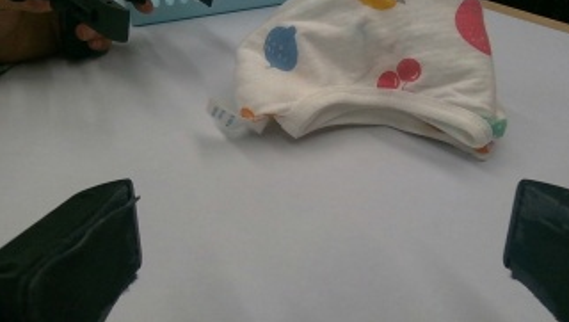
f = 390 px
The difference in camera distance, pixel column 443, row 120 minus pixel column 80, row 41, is -10.6 centimetres.
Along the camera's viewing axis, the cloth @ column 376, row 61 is 23.4 centimetres out.
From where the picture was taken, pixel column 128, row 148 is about 23.2 centimetres away.
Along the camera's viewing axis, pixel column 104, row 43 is 33.2 centimetres out.
